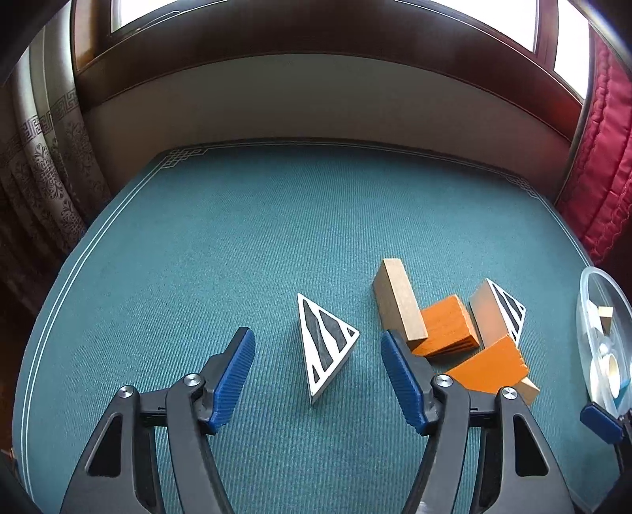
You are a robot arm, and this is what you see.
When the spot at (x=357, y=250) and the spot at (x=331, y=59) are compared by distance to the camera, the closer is the spot at (x=357, y=250).
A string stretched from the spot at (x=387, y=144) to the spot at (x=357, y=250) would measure 11 in.
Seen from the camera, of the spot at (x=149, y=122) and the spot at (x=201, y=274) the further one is the spot at (x=149, y=122).
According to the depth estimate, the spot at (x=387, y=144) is 14 in from the camera.
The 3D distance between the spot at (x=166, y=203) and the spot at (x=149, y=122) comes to 10 in.
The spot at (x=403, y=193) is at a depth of 10 in.
